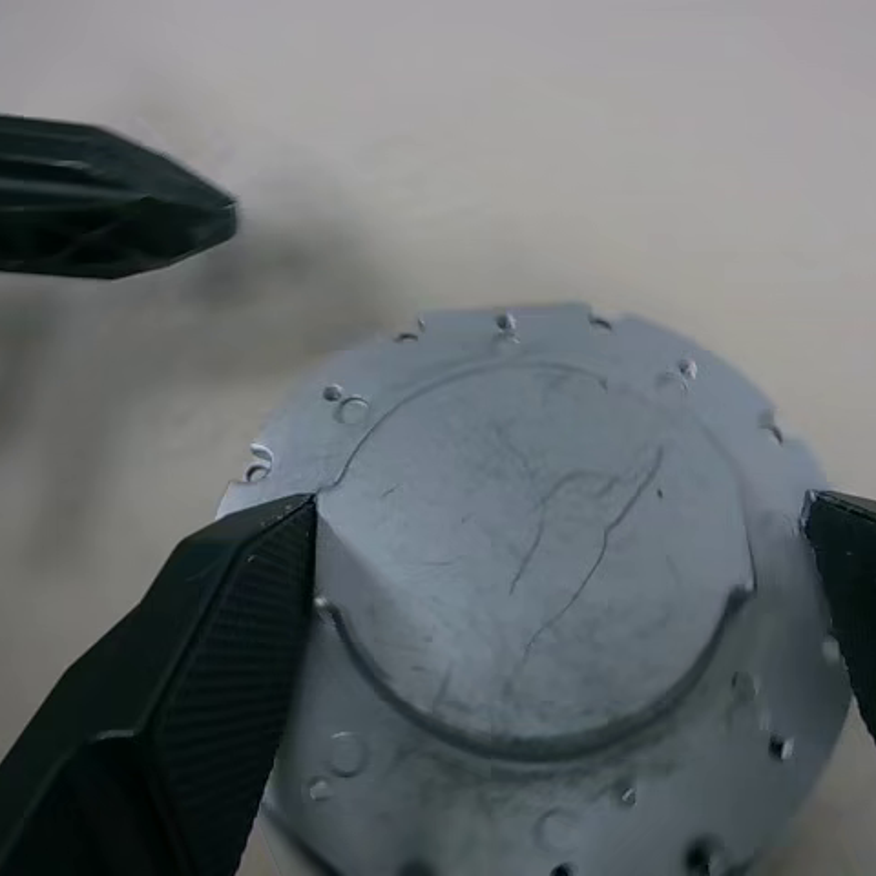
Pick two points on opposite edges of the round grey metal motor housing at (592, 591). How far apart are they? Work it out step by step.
Real span ~ 6.5 cm
Edge pixels: (312, 625), (812, 565)
Span in pixels = sqrt((812 - 312)**2 + (625 - 565)**2) = 504 px
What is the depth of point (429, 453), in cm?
10.4
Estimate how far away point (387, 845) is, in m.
0.079
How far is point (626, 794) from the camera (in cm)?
8.0
